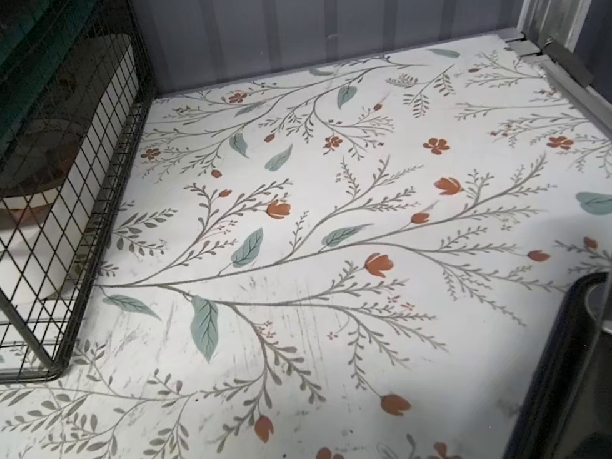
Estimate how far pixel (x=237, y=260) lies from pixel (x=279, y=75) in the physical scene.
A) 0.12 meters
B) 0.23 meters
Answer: B) 0.23 meters
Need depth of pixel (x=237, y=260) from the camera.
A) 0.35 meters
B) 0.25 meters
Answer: B) 0.25 meters
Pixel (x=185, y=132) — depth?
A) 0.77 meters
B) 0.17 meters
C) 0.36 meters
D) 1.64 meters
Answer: C) 0.36 meters
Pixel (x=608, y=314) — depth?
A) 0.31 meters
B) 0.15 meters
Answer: B) 0.15 meters
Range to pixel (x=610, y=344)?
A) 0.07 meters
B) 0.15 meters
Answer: B) 0.15 meters
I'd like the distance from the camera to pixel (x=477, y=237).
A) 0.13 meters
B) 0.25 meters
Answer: B) 0.25 meters
